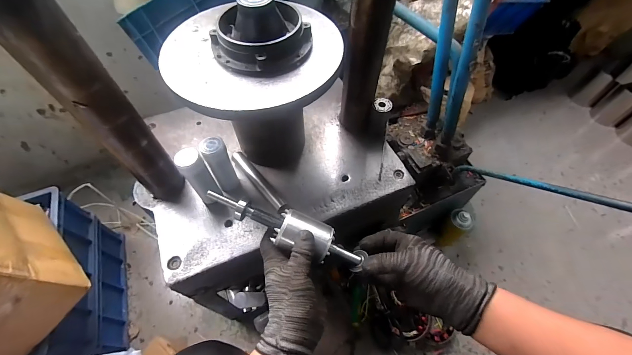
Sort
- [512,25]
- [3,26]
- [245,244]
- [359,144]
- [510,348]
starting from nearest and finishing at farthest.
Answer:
[3,26] < [510,348] < [245,244] < [359,144] < [512,25]

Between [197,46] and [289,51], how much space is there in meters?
0.15

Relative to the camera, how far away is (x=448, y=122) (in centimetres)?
60.6

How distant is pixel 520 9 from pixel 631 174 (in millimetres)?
739

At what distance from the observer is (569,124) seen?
3.897ft

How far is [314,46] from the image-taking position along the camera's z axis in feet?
1.40

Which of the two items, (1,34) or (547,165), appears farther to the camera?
(547,165)

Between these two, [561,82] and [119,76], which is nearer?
[119,76]

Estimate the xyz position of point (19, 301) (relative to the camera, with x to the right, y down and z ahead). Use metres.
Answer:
(-0.484, 0.202, 0.466)

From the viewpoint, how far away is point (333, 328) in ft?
2.48

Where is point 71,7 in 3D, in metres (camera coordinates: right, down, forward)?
(-0.645, -0.451, 0.753)

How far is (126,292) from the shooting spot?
83.0 cm

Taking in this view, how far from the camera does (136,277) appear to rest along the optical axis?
84.6cm

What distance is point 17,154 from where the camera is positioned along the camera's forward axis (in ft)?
3.08

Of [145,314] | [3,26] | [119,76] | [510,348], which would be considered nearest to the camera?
[3,26]

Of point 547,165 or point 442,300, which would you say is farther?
point 547,165

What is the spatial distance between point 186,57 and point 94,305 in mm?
658

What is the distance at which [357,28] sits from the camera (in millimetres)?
426

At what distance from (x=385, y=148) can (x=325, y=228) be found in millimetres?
252

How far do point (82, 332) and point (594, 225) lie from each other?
1477mm

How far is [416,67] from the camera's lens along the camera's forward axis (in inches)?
29.53

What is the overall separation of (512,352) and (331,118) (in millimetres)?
481

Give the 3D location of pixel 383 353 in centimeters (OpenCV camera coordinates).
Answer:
(18.1, 47.2, 76.4)
